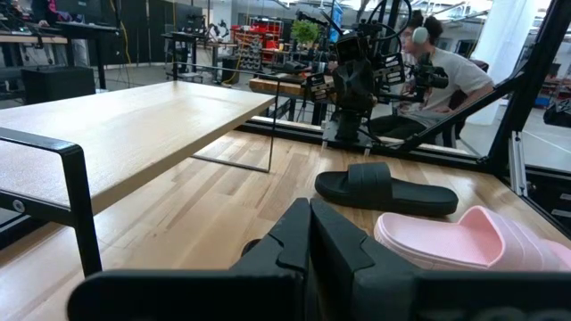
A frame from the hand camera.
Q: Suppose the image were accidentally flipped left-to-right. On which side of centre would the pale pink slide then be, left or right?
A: left
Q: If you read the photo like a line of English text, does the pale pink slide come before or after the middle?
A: after
